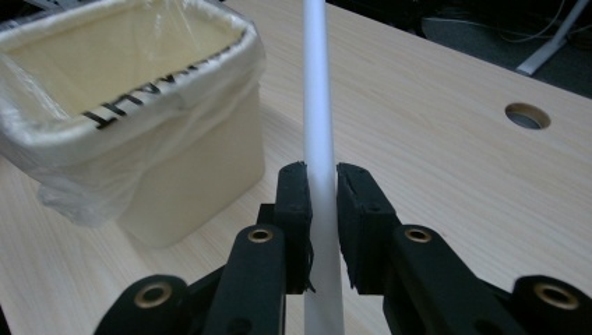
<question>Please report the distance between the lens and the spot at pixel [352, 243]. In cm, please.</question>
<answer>8.2 centimeters</answer>
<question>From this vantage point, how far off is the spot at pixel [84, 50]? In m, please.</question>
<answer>0.261 meters</answer>
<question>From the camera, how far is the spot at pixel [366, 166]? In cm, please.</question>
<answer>32.4 centimeters</answer>
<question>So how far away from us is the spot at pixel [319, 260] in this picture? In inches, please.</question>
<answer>3.7 inches</answer>
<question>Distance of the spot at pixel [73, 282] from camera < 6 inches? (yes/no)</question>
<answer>No</answer>
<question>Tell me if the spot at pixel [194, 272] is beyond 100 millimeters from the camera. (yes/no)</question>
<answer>Yes</answer>
